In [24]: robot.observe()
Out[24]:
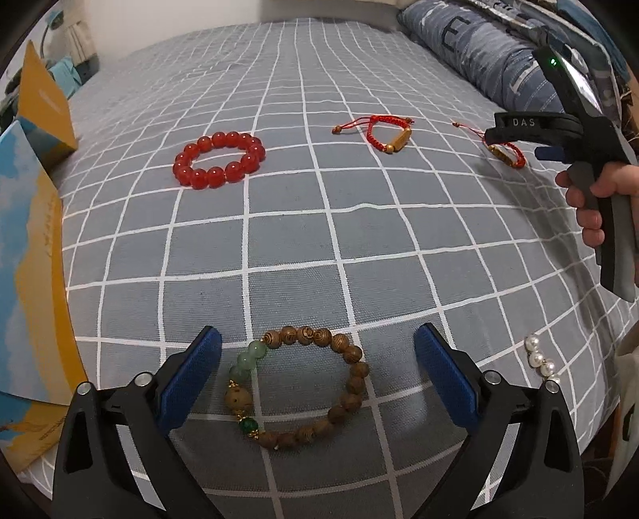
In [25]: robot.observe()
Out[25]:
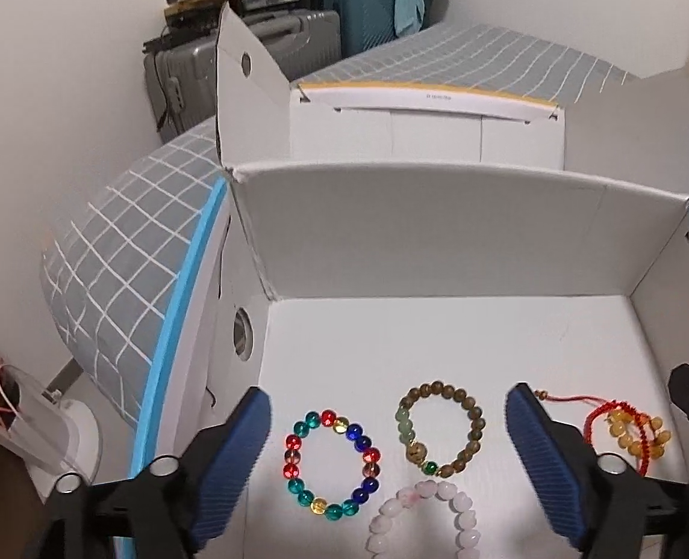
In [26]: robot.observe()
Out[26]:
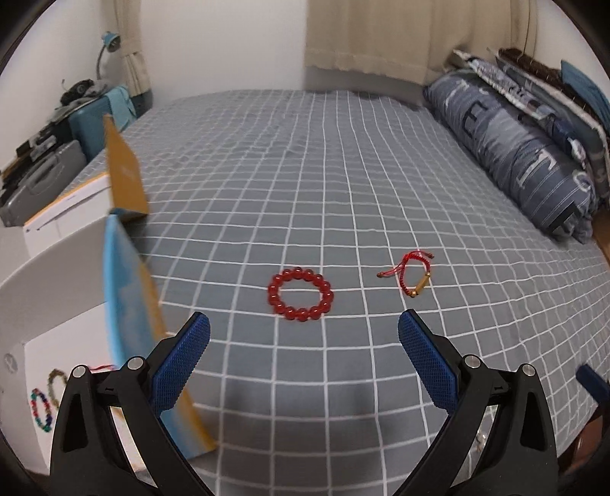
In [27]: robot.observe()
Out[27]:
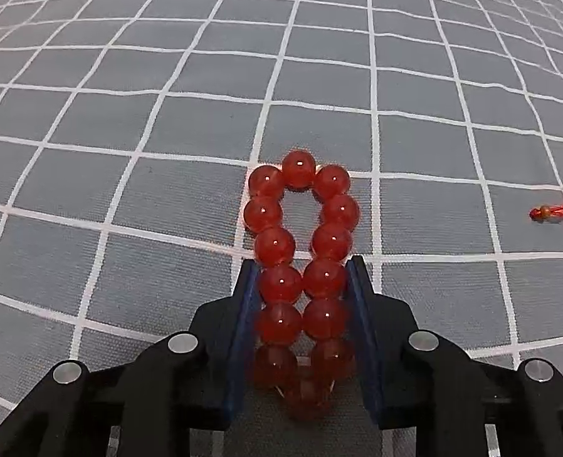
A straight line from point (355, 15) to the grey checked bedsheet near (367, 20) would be 1.0 centimeters long.
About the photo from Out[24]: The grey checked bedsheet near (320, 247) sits 13.5 centimeters from the camera.
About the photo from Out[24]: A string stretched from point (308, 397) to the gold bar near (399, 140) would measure 20.5 centimeters.
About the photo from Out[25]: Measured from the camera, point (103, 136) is 70.5 centimeters away.
